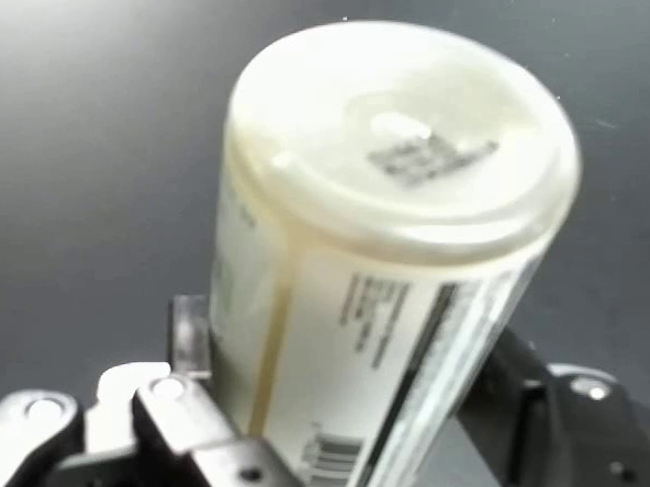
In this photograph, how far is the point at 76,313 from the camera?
37.7 cm

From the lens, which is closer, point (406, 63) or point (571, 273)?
point (406, 63)

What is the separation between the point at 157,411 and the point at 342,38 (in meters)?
0.064

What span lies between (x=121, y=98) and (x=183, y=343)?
34.5cm

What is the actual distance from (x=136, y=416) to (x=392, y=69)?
0.213ft

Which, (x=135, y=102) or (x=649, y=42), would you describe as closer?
(x=135, y=102)

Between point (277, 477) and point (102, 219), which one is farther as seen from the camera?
point (102, 219)

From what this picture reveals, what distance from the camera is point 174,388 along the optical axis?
0.121 metres

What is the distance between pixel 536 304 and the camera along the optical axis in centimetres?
47.5

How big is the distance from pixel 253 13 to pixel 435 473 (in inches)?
12.08

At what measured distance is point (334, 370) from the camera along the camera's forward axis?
12.6 cm

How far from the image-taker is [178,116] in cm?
46.2

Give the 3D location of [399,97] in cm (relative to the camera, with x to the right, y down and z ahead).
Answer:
(1.0, -2.2, 12.3)

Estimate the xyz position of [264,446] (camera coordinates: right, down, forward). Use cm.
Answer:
(-0.8, 2.6, 10.1)

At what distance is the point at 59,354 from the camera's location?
0.363 m

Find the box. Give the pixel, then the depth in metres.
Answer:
(456, 485), 0.401 metres

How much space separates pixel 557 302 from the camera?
0.480 metres

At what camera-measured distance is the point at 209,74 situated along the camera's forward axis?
0.487m
